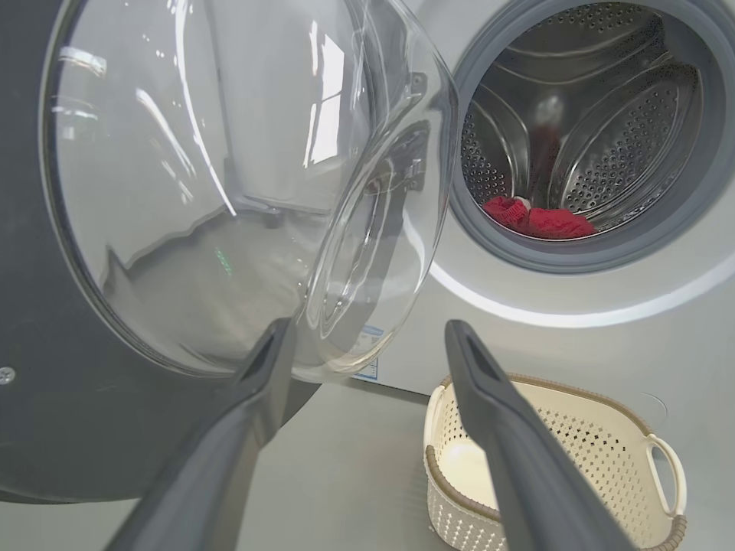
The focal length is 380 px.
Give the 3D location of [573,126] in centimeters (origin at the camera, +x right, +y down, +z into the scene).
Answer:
(38.1, -27.5, 68.4)

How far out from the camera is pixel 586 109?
66.0 cm

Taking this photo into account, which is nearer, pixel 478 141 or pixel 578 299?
pixel 578 299

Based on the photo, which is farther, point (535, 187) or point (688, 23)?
point (535, 187)

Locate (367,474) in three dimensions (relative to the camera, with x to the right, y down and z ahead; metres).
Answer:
(0.001, 0.293, 0.532)

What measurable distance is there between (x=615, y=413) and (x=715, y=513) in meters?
0.233

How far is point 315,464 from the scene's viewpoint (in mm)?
545

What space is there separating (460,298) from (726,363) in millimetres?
352

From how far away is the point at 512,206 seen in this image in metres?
0.537

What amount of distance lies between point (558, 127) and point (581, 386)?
479mm

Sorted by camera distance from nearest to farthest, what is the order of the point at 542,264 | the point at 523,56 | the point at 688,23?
the point at 688,23 → the point at 542,264 → the point at 523,56

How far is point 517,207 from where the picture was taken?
533mm

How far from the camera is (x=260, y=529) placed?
0.457 metres

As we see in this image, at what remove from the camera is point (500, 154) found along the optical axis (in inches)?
30.41

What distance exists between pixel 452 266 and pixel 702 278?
0.974ft

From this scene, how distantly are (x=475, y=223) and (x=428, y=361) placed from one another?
23.5 cm

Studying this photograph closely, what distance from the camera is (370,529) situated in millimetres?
465

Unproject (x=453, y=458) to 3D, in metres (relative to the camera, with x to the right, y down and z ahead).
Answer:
(0.131, 0.277, 0.546)

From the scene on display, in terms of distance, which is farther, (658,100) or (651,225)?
(658,100)

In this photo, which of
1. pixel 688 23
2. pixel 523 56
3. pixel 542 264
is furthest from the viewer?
pixel 523 56

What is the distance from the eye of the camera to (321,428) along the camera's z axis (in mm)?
599

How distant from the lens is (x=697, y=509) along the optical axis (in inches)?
19.24

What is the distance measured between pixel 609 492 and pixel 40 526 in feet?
2.462
